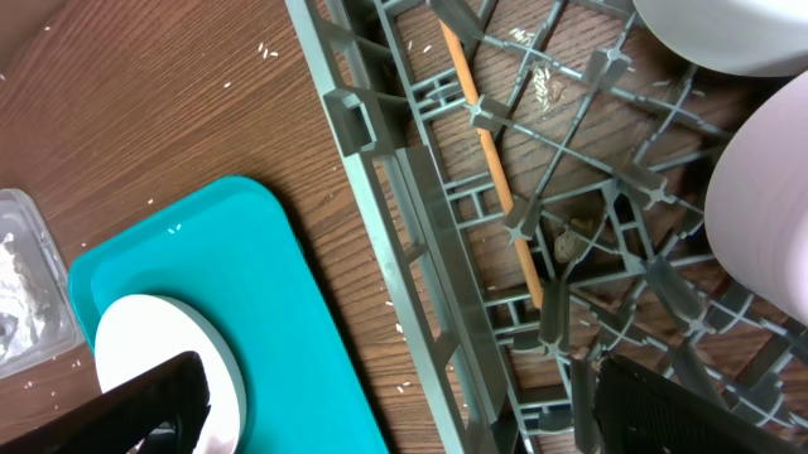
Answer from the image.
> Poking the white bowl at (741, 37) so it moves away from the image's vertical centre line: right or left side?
left
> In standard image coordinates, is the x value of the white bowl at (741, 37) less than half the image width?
no
